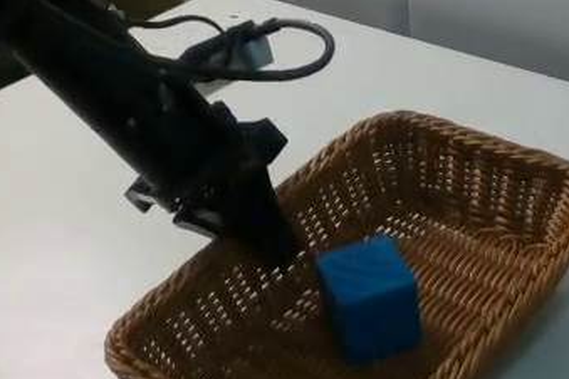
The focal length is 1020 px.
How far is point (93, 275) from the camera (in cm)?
75.7
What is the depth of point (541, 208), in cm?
69.5
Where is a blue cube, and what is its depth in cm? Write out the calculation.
Pixel: (368, 284)
Opposite edges: (354, 243), (390, 355)
Apparent size = √((390 - 354)² + (355 - 243)²) = 118 px
Physical size ≈ 7.4 cm
Distance from the camera = focal length × physical size / apparent size = 1020 × 7.4 / 118 = 64.0 cm
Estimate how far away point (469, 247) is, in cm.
72.8
